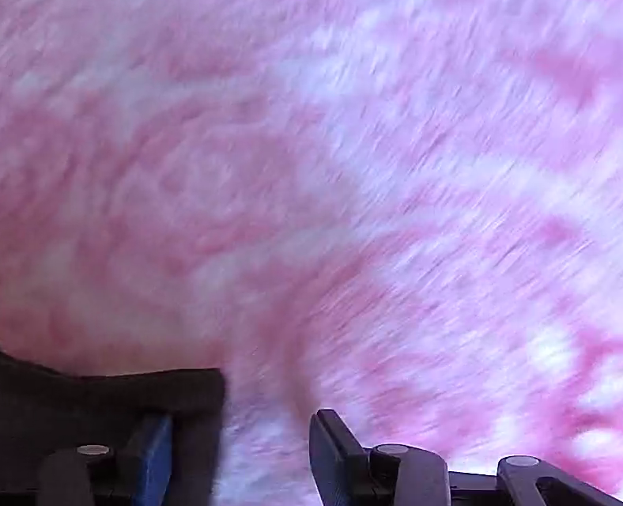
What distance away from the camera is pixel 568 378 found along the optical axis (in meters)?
0.17

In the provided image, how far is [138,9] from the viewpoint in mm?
317

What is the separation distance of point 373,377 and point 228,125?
0.13 metres

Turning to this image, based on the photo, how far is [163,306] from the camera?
0.21m

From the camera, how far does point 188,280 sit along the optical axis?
0.701 ft

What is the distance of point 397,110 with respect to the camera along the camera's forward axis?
0.761 feet

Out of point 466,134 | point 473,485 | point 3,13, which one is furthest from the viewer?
point 3,13

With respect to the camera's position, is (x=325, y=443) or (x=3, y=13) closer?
(x=325, y=443)

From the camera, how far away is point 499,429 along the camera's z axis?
6.49 inches

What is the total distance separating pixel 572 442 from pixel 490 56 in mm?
159

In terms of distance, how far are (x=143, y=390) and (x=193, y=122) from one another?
0.13 m

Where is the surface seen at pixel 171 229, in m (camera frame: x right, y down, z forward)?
(-0.055, -0.009, 0.227)

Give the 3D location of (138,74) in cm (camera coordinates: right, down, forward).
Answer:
(-8.6, -9.3, 28.4)

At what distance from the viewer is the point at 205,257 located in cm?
21.7

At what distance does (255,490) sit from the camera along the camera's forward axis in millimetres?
169

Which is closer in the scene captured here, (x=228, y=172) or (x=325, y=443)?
(x=325, y=443)

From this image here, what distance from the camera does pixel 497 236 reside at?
0.20m

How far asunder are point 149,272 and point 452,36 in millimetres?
166

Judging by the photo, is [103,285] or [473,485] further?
[103,285]

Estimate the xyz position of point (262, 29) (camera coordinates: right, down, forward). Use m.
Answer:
(-0.022, -0.111, 0.278)

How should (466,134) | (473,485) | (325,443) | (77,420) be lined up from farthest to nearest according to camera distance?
1. (466,134)
2. (77,420)
3. (325,443)
4. (473,485)

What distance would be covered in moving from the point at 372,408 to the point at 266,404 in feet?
0.11

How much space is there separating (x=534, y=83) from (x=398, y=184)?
0.08 m
